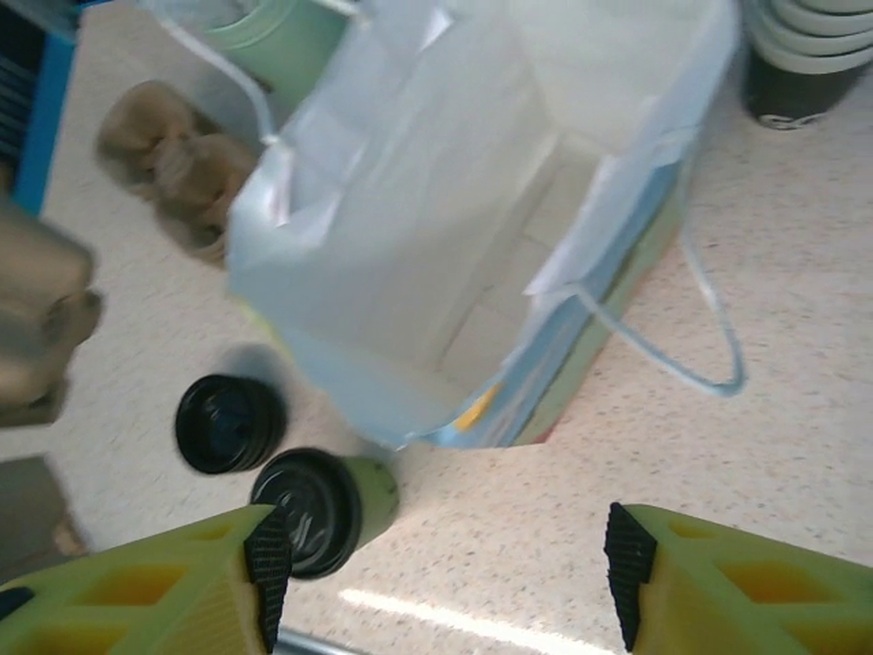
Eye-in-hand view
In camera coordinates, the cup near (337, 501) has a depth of 350 mm.
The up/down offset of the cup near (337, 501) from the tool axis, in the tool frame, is 181 mm down.
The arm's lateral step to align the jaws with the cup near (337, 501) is 68 mm to the left.
